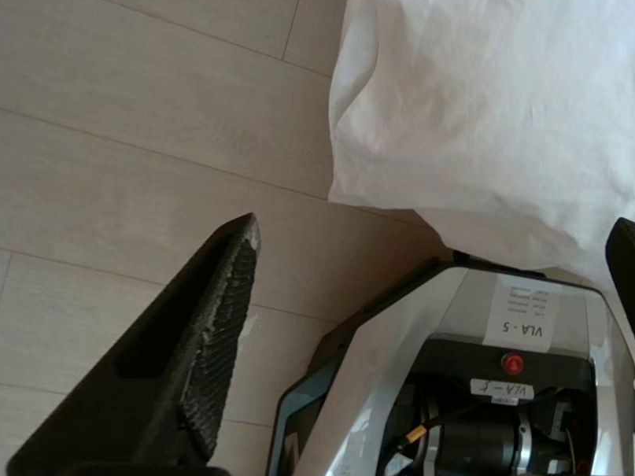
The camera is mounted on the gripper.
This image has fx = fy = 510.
I'd like the distance from the camera to the spot at pixel (x=83, y=233). Answer in centimeters. Answer in JSON.

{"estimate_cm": 84.9}

Relative to the camera, is the spot at pixel (x=350, y=169) nearer than the spot at pixel (x=162, y=83)? Answer in JSON.

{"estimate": true}

Where along the depth axis is the spot at pixel (x=326, y=233), counting from the camera, in centimeters? Answer in JSON.

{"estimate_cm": 87.4}

Find the distance between the spot at pixel (x=381, y=234) and the spot at pixel (x=350, y=169). Answer in centimeters. Answer in JSON.

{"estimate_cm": 37.8}

How far do you reckon the spot at pixel (x=354, y=228) is from the spot at pixel (x=315, y=20), in centimeters? Answer in JSON.

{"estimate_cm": 34.3}

Find the distance between the spot at pixel (x=315, y=20) and the camera. Answer in centimeters. Answer in JSON.

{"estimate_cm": 84.5}

